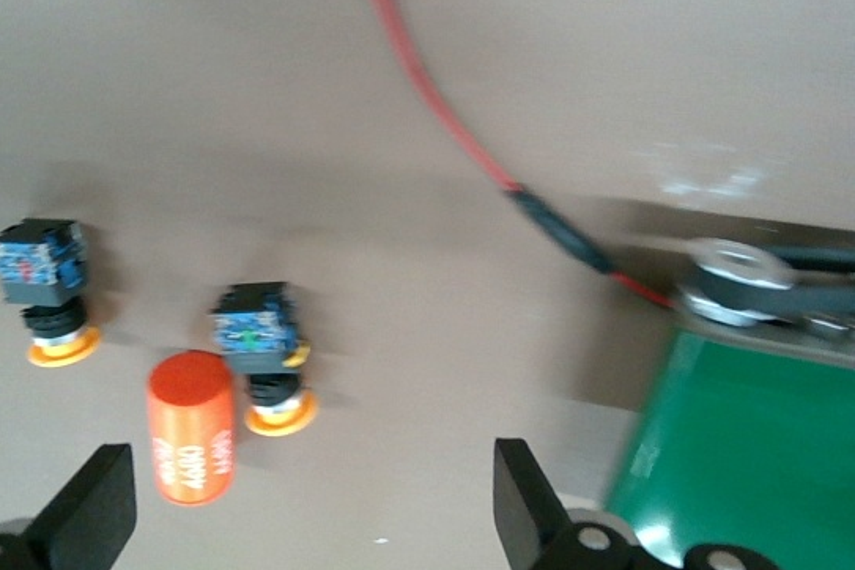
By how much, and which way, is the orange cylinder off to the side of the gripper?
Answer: 3.1 inches to the left
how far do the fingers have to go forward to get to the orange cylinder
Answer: 6.2 inches
